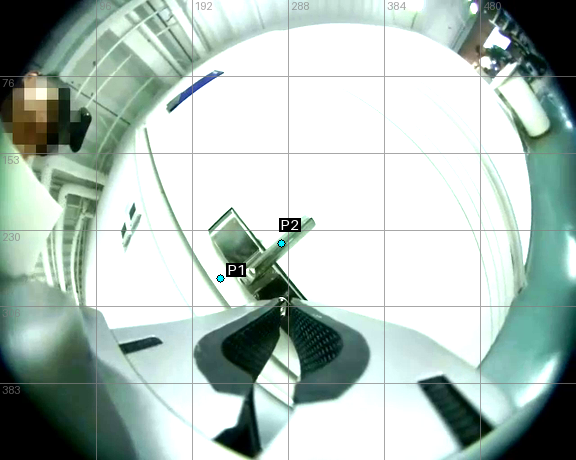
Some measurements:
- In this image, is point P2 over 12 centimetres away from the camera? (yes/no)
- yes
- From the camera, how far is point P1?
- about 24.2 centimetres
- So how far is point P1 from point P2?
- about 16.2 centimetres
